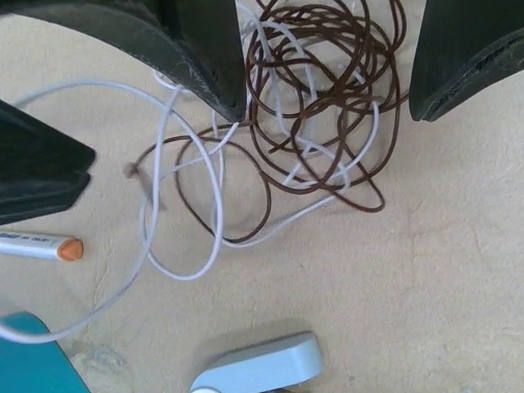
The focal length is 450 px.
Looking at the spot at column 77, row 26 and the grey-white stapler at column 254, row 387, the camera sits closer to the spot at column 77, row 26.
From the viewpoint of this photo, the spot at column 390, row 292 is 197 mm away.
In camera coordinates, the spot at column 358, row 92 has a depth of 197 mm.
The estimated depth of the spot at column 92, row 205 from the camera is 259 mm.
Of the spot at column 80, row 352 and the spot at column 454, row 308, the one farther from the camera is the spot at column 80, row 352.
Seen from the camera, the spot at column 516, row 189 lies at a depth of 175 mm.
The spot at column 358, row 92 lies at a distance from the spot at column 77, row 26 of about 143 mm.
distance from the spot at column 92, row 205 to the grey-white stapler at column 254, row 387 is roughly 135 mm
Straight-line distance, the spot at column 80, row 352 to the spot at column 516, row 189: 246 mm.
